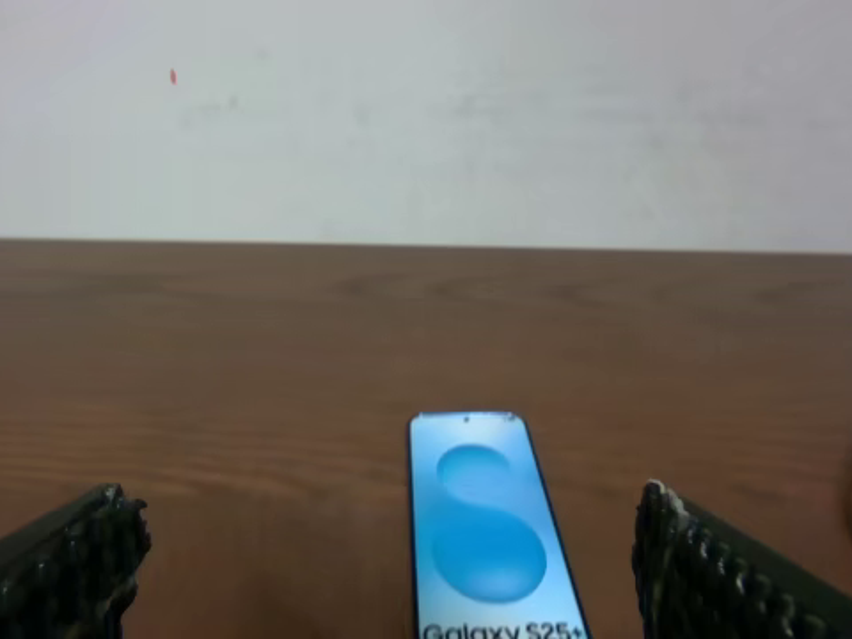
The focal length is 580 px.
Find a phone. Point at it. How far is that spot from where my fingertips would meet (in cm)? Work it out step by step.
Where the fingertips would meet: pixel (389, 524), depth ≈ 9.5 cm
Phone: pixel (494, 591), depth ≈ 26.2 cm
Ahead = object depth − fingertip depth = 26.2 − 9.5 = 16.7 cm
Right of the fingertips ≈ 4.6 cm
Down from the fingertips ≈ 9.0 cm
Straight-line distance = √(ahead² + right² + down²) = √(16.7² + 4.6² + 9.0²) = 19.5 cm
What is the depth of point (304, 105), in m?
0.553
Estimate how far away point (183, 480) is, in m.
0.326
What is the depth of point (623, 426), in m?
0.375
